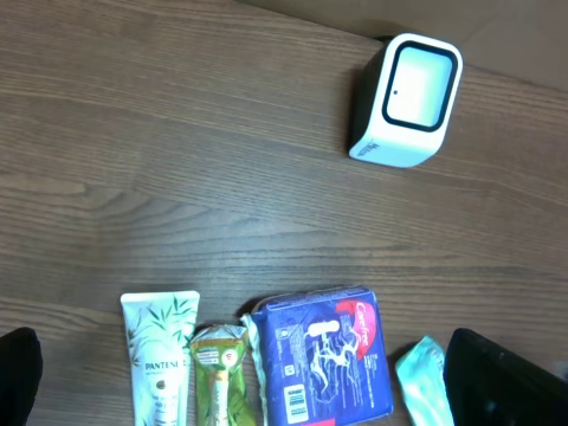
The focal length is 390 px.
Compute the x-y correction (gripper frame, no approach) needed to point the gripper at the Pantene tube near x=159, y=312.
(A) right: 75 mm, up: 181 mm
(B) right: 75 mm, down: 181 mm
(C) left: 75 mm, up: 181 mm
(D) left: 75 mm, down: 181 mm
D
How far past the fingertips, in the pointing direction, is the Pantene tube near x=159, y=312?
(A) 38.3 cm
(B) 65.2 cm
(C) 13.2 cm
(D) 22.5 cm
D
